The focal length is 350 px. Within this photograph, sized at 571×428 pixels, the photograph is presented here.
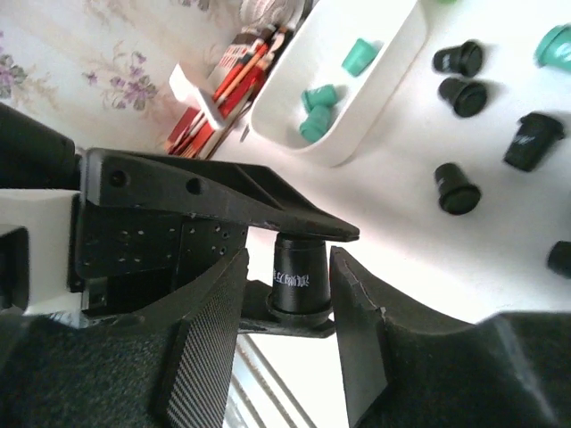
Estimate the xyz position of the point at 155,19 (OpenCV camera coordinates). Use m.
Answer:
(-0.248, -0.369, 0.649)

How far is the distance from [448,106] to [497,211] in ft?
0.429

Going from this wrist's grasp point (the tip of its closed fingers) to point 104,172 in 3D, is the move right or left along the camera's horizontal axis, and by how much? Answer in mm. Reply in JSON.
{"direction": "left", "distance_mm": 70}

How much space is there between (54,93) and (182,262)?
60.5cm

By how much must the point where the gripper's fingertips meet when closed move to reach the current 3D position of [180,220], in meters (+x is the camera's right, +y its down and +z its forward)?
(-0.051, -0.016, 0.037)

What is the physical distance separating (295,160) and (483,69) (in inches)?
9.53

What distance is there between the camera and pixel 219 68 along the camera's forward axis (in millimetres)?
709

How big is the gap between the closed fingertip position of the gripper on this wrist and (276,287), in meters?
0.035

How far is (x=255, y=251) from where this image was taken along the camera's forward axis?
47.2cm

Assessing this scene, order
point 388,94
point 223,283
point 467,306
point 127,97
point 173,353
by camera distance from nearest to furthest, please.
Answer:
point 173,353
point 223,283
point 467,306
point 388,94
point 127,97

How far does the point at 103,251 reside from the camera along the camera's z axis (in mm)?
163

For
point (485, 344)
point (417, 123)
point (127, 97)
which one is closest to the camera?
point (485, 344)

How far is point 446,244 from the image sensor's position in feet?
1.054

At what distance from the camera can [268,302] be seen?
18.9 cm

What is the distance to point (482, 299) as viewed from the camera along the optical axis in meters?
0.288

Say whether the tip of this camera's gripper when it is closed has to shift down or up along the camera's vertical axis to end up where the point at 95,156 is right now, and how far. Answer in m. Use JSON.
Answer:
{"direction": "up", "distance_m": 0.043}

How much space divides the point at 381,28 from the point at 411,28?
99mm

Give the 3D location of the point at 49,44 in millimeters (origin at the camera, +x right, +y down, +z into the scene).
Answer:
(-399, -288, 580)

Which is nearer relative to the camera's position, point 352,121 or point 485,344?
point 485,344

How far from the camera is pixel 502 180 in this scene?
1.019 feet

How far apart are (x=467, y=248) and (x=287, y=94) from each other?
326 mm

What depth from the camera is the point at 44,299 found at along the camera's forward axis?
0.524 feet

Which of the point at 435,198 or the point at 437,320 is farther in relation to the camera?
the point at 435,198

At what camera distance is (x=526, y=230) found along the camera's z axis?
0.937ft

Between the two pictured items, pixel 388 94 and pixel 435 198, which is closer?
pixel 435 198

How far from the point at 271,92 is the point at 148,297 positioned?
1.221 ft

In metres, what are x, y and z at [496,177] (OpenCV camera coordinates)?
(0.189, -0.035, 0.315)
